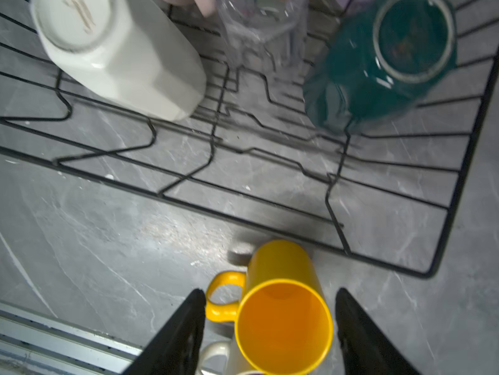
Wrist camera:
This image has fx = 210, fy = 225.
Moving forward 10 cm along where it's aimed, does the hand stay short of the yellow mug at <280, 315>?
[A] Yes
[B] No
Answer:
B
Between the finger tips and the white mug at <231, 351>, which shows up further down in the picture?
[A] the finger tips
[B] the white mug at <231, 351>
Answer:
B
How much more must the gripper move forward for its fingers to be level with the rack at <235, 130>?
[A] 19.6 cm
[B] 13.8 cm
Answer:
A
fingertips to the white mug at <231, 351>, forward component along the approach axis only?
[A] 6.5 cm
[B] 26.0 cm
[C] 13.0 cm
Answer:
A
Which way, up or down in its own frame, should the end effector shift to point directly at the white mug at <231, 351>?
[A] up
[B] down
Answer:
B
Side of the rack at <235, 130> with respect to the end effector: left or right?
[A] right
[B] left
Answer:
B
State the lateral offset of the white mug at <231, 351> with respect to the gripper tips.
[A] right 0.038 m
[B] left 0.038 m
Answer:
B
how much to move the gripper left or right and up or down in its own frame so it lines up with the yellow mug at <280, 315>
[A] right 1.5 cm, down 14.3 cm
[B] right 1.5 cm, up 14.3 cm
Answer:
A
